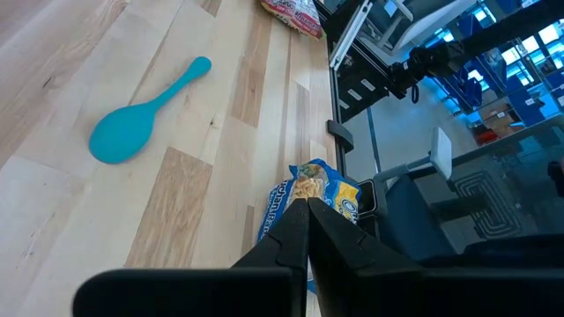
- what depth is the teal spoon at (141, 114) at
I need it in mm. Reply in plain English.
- It's about 237 mm away.
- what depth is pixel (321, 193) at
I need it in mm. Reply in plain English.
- It's about 285 mm away.
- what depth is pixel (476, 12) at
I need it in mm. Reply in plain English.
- It's about 3514 mm away.
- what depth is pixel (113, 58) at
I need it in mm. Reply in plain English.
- It's about 260 mm away.
